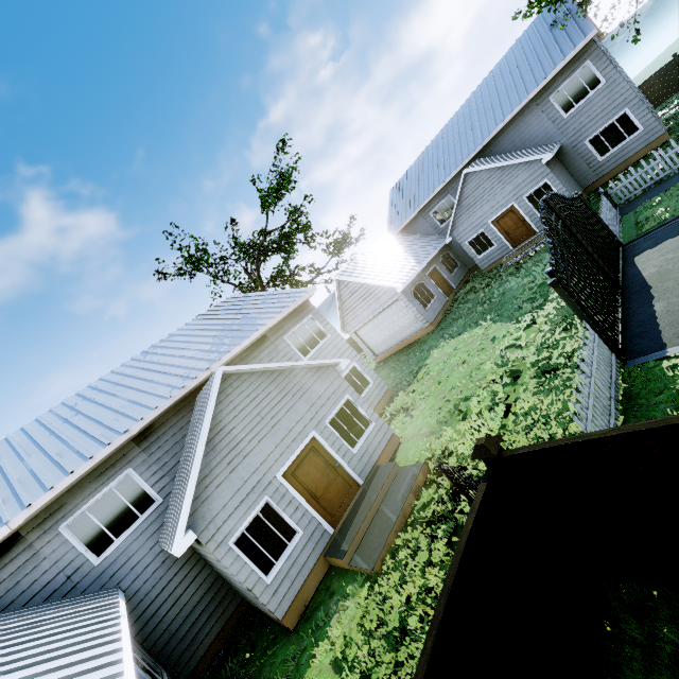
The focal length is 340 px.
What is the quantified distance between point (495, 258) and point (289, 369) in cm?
1664

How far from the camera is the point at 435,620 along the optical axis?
292 centimetres

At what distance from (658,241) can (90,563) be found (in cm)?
1847

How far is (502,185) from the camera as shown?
18.8 metres

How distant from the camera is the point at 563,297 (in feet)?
23.8

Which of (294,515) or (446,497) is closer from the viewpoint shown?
(446,497)

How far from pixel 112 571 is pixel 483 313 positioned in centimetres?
1643

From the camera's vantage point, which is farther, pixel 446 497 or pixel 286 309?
pixel 286 309

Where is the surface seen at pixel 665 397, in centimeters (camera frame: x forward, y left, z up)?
(586, -563, -100)

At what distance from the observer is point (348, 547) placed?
832 cm

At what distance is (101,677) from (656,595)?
6.25 meters

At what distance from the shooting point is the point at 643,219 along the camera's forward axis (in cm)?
1205

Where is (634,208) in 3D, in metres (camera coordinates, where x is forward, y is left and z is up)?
(13.35, -11.62, 5.15)

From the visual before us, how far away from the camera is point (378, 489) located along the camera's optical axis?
375 inches

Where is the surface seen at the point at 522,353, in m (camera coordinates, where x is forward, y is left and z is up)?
(10.54, -5.68, -0.44)

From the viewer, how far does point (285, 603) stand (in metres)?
8.02

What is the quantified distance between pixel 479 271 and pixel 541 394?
1750 centimetres

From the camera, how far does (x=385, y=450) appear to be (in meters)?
11.2

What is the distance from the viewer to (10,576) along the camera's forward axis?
7.99 m

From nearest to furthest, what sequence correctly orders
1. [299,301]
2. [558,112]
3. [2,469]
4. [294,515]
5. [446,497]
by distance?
[446,497] < [294,515] < [2,469] < [299,301] < [558,112]

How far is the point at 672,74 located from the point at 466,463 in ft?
108

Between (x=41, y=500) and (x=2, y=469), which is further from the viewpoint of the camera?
(x=2, y=469)

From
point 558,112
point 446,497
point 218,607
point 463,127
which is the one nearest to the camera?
point 446,497
